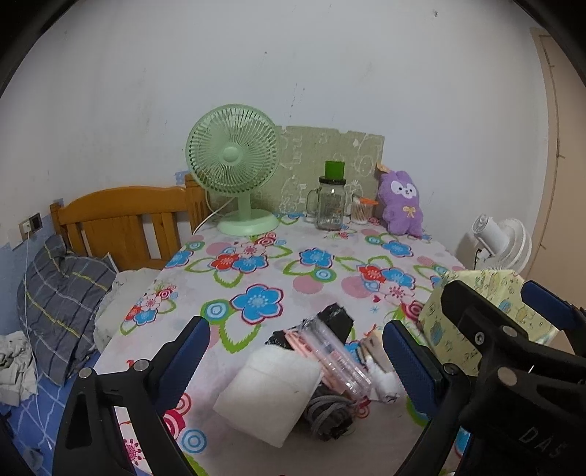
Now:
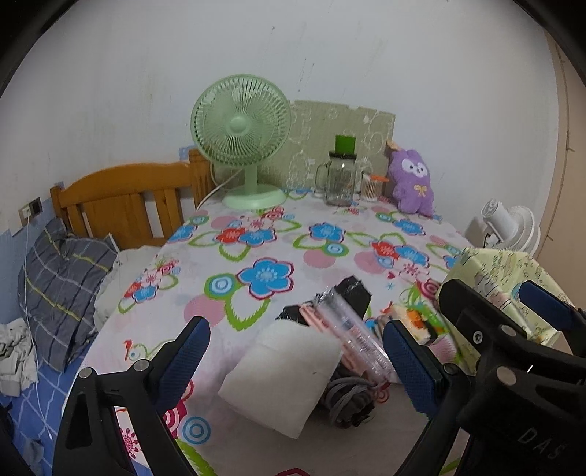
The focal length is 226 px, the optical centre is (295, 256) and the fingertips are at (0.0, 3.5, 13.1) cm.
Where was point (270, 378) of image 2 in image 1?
[257, 395]
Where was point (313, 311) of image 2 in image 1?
[298, 336]
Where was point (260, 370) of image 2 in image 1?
[249, 389]
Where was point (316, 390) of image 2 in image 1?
[298, 406]
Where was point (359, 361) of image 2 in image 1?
[339, 381]
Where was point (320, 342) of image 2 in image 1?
[302, 365]
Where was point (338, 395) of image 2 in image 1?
[318, 411]
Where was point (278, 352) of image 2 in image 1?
[264, 373]
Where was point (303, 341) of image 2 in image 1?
[287, 364]
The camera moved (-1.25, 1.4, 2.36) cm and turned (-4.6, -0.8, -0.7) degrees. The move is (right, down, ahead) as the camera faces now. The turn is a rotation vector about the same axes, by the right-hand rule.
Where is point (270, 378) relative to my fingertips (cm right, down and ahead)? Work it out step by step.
In image 1: (257, 395)
Lens distortion: too large to triangulate
Estimated depth ~ 15.0 cm
Right of the camera ~ -1.9 cm
Down from the camera ~ 9.0 cm
From the fingertips = (right, down, depth) - fingertips = (-1.9, 9.0, 15.0) - (0.0, 3.5, 13.1) = (-1.9, 5.5, 1.9) cm
Between the fingers? no
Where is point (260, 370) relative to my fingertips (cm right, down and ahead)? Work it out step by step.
In image 1: (249, 389)
Lens distortion: too large to triangulate
Estimated depth ~ 15.5 cm
Right of the camera ~ -2.7 cm
Down from the camera ~ 8.7 cm
From the fingertips = (right, down, depth) - fingertips = (-2.7, 8.7, 15.5) - (0.0, 3.5, 13.1) = (-2.7, 5.2, 2.4) cm
Between the fingers? no
